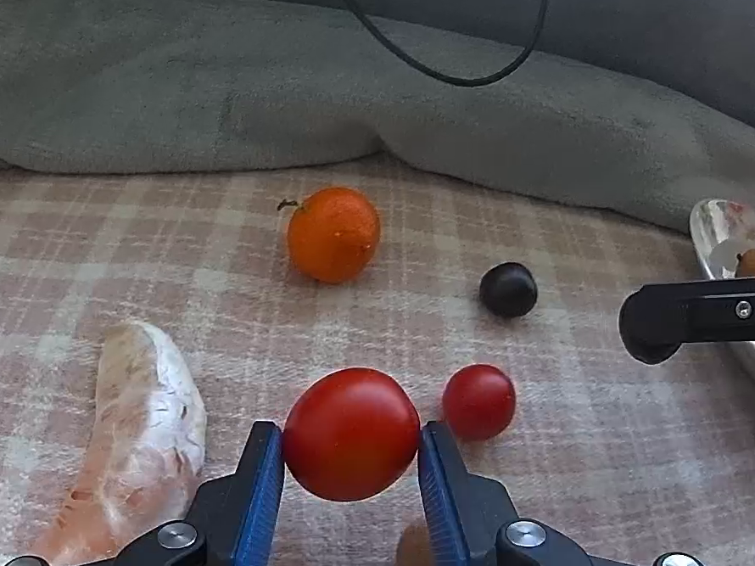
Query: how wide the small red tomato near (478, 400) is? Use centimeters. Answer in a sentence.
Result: In reality, the small red tomato near (478, 400) is 2.4 centimeters wide.
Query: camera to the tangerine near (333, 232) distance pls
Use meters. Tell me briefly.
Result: The tangerine near (333, 232) is at a depth of 0.186 meters.
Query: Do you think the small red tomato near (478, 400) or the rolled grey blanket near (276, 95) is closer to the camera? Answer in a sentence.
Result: Of the rolled grey blanket near (276, 95) and the small red tomato near (478, 400), the one nearer the lens is the small red tomato.
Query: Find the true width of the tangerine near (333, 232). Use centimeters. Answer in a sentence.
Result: To fit around the tangerine near (333, 232), the fingers should spread 3.4 centimeters.
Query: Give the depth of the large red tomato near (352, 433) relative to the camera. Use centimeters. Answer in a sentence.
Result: The camera sees the large red tomato near (352, 433) at a depth of 11.0 centimeters.
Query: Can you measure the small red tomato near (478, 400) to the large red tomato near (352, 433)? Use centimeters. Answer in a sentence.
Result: A straight line from the small red tomato near (478, 400) to the large red tomato near (352, 433) would be 6.2 centimeters long.
